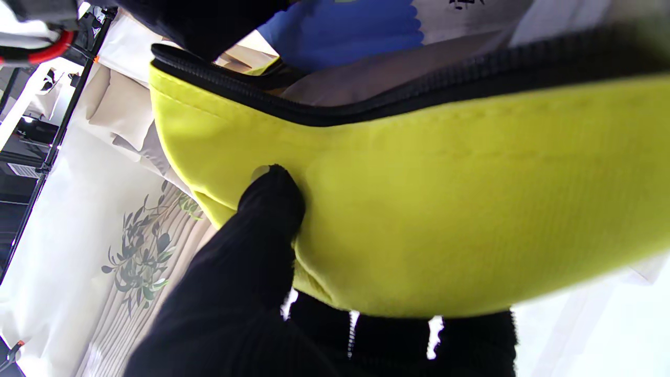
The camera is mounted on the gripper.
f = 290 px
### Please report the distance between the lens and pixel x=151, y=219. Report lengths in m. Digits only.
0.764

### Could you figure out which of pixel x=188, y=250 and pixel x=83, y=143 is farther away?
pixel x=83, y=143

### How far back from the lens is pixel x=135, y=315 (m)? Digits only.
0.720

